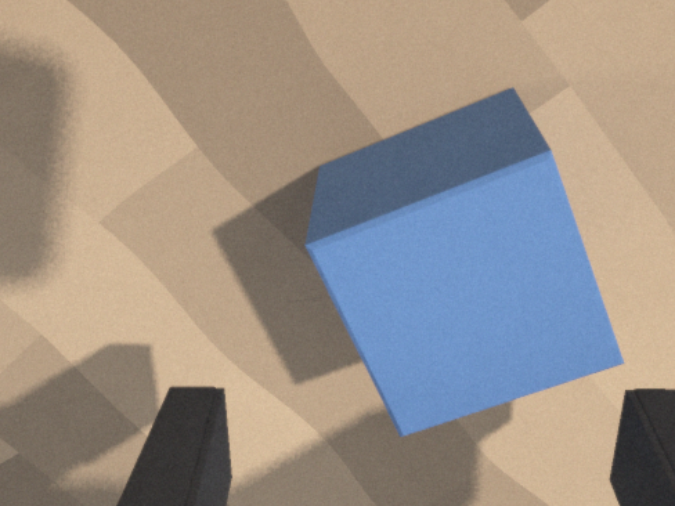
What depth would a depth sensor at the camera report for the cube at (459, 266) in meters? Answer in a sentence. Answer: Its depth is about 0.120 m.
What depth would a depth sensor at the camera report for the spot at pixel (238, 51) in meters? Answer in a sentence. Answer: Its depth is about 0.145 m.
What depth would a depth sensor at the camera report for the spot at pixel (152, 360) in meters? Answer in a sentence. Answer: Its depth is about 0.172 m.
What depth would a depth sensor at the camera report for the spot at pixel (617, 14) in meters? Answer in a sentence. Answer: Its depth is about 0.140 m.
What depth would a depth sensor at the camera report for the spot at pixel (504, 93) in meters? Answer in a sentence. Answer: Its depth is about 0.144 m.
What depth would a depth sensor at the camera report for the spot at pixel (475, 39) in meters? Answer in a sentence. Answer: Its depth is about 0.142 m.
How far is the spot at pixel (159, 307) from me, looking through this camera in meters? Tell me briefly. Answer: 0.167 m from the camera.
